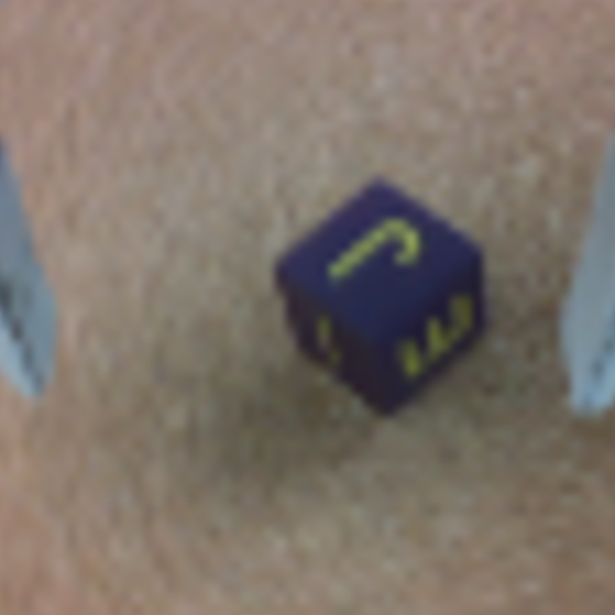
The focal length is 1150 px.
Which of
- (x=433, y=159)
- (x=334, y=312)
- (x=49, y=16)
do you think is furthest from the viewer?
(x=49, y=16)

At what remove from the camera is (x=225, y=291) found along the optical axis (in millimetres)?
314

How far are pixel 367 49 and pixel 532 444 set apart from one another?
0.484 feet

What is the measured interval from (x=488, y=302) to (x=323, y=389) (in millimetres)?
48

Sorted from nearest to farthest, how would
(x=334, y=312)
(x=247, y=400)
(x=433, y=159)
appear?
(x=334, y=312), (x=247, y=400), (x=433, y=159)

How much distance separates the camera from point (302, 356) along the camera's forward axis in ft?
0.971

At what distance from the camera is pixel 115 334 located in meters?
0.311

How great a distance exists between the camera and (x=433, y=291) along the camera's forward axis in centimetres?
25.9

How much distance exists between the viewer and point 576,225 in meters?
0.306

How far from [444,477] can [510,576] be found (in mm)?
28

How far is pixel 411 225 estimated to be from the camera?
0.268m

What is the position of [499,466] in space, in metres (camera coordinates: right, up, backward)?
(0.045, -0.037, -0.269)

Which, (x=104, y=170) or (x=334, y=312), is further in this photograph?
(x=104, y=170)

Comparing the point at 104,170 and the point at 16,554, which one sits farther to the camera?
the point at 104,170

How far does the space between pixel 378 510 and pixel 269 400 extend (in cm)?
4.2

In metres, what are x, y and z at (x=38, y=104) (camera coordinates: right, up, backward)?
(-0.085, 0.064, -0.370)

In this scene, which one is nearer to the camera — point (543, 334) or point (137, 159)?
point (543, 334)

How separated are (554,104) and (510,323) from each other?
0.078 metres

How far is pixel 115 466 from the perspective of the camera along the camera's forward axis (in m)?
0.286

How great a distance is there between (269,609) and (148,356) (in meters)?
0.079

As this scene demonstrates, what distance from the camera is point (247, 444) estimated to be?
0.284 meters

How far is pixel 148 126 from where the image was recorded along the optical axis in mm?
356

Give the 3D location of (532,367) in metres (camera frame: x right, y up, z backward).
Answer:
(0.055, -0.015, -0.283)
